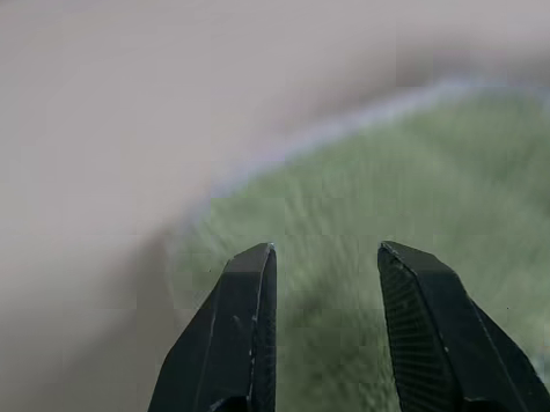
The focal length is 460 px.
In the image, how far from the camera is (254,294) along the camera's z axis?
2.98 inches

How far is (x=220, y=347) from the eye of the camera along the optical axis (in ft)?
0.216

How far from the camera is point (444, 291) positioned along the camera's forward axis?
0.242ft

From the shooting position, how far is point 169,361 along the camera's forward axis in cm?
6.6

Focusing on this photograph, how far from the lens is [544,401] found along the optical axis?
0.060 m

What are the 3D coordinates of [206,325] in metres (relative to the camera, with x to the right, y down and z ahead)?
(-0.010, 0.018, 0.070)

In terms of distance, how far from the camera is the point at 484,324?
0.223 ft

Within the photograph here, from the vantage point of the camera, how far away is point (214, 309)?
7.3cm

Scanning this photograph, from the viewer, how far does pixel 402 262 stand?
0.280 ft

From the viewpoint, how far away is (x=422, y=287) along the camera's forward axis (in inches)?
2.95
